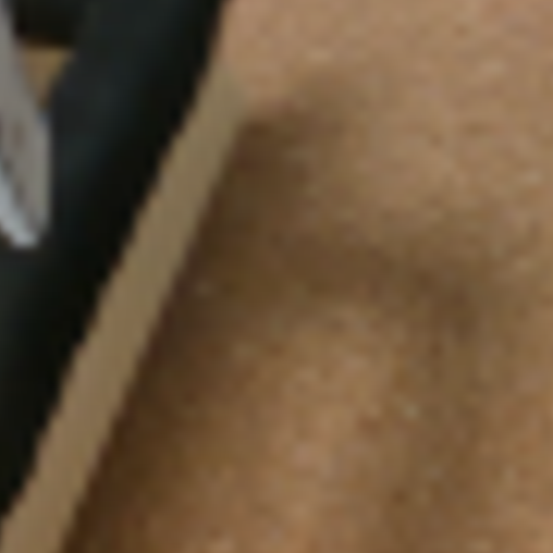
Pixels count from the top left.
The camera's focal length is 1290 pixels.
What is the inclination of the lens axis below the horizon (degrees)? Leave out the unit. 49
